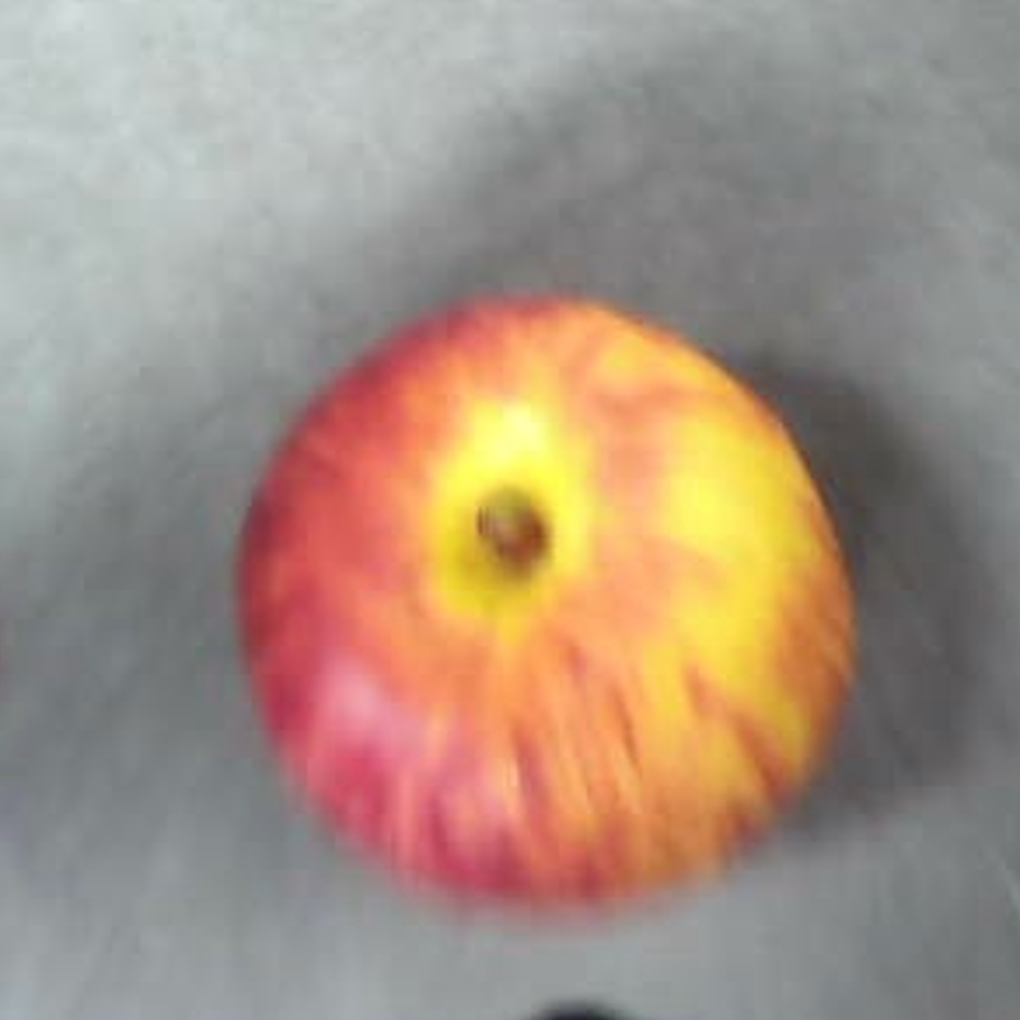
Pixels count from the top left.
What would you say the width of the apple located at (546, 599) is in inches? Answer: 2.8 inches
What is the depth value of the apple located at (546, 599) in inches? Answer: 6.8 inches
